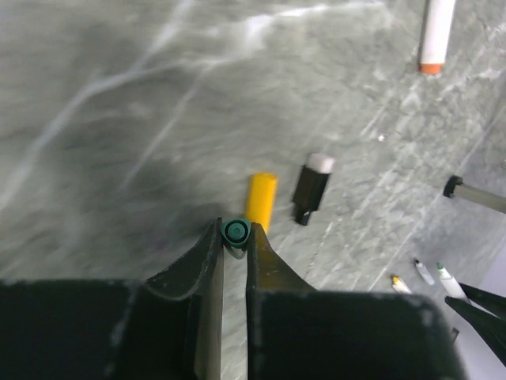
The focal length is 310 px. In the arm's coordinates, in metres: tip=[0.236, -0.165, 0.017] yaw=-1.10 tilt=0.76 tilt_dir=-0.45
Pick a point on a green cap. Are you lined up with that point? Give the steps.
Green cap: at (236, 229)
Going straight down, the gripper lands at: (229, 220)
Offset right in the picture ~ -0.009 m (measured in the arm's xy plane; from this camera angle, the point appears right of the landing spot)
Offset up in the picture ~ 0.009 m (measured in the arm's xy plane; from this camera angle, the point appears below the landing spot)
Picture right, in the arm's axes = (cos(yaw), sin(yaw)) = (cos(-1.10), sin(-1.10)) = (0.454, -0.891)
Picture up, in the arm's axes = (-sin(yaw), cos(yaw)) = (0.891, 0.454)
Move = offset right * picture right + offset up * picture up = -0.009 * (0.454, -0.891) + 0.009 * (0.891, 0.454) = (0.004, 0.012) m
Target = tip + move = (0.236, -0.165) + (0.004, 0.012) = (0.240, -0.153) m
Length of the move = sqrt(0.004**2 + 0.012**2) = 0.013 m
Lined up (within 0.02 m)? 0.013 < 0.02, so yes
